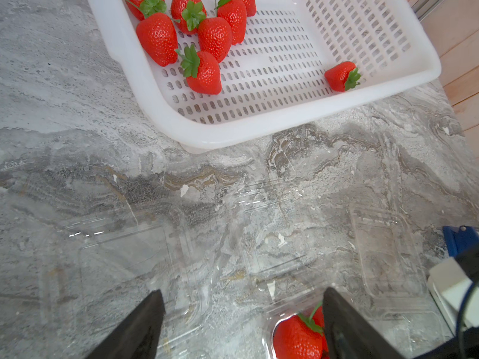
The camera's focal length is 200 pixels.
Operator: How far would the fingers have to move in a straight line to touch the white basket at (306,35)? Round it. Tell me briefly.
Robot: About 38 centimeters from the white basket.
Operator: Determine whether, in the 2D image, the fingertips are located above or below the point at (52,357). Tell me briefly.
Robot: The fingertips appear above the point at (52,357) in the 2D image.
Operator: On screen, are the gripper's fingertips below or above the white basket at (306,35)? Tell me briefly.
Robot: In the shot, the gripper's fingertips are below the white basket at (306,35).
